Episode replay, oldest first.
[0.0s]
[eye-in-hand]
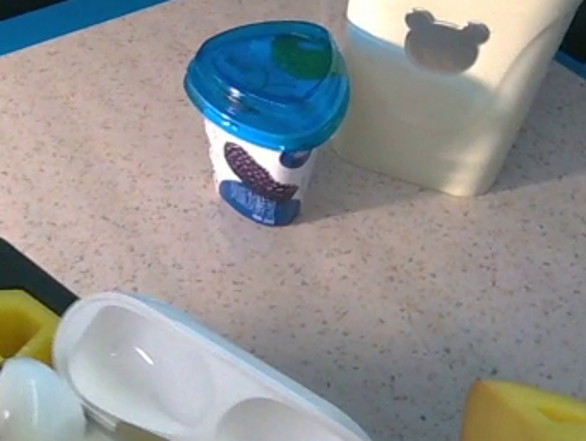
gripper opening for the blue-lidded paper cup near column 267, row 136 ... 9.2 cm
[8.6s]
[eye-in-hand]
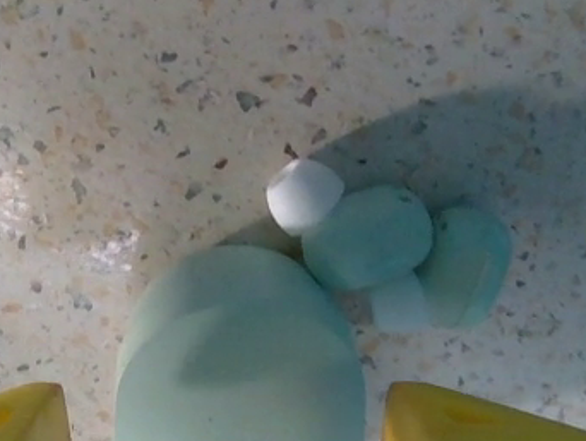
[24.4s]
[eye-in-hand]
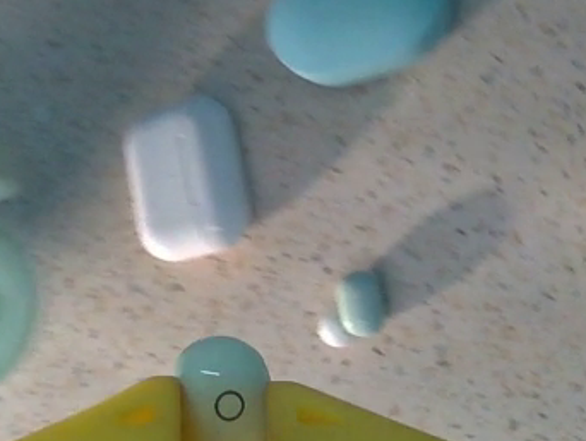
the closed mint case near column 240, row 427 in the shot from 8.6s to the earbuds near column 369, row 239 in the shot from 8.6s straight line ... 3.5 cm
